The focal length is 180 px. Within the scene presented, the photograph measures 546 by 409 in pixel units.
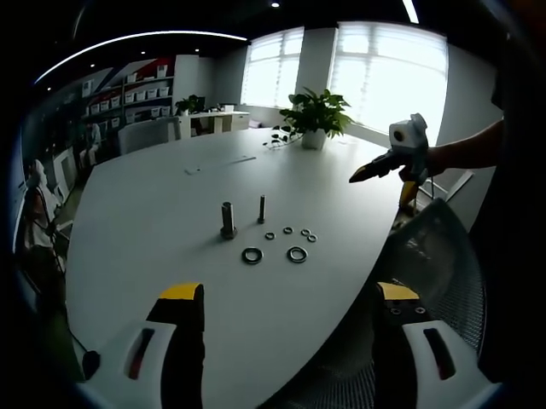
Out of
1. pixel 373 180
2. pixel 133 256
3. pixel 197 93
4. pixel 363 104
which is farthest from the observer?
pixel 197 93

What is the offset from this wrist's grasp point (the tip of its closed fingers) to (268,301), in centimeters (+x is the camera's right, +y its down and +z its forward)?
(-2.7, 7.2, 11.4)

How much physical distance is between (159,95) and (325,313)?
5723 mm

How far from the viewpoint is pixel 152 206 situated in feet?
1.198

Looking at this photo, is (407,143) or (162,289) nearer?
(162,289)

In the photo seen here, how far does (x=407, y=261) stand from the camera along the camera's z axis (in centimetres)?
30.0

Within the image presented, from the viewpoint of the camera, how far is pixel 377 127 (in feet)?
7.265

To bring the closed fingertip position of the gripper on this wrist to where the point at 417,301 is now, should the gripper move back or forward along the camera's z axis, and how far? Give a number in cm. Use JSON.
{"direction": "back", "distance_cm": 4.6}

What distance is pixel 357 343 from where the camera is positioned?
0.577 feet

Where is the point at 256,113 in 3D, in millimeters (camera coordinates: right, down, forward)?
(-655, -2179, 3704)

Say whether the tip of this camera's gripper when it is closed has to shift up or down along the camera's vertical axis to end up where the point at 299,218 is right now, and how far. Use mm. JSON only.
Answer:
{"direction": "up", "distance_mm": 36}

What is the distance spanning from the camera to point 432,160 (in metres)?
0.264

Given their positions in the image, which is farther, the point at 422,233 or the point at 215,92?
the point at 215,92

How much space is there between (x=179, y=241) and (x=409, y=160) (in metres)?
0.467

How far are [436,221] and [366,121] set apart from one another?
2585 millimetres

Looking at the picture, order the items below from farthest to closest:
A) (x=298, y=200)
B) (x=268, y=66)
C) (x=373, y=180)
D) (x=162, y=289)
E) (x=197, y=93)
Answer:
1. (x=197, y=93)
2. (x=268, y=66)
3. (x=373, y=180)
4. (x=298, y=200)
5. (x=162, y=289)

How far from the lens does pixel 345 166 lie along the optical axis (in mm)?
804

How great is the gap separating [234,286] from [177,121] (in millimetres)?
1157

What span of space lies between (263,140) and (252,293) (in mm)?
985

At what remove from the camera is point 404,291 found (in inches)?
3.20

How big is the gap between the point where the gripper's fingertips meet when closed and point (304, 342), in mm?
130

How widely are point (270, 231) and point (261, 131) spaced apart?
1163mm

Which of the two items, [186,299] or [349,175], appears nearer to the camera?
[186,299]

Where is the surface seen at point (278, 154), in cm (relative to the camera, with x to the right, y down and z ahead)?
(-2.9, -25.1, 81.3)

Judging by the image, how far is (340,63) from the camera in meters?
2.124

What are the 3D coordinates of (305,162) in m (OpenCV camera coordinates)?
(0.091, -0.201, 0.764)

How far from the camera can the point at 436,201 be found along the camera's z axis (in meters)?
0.292
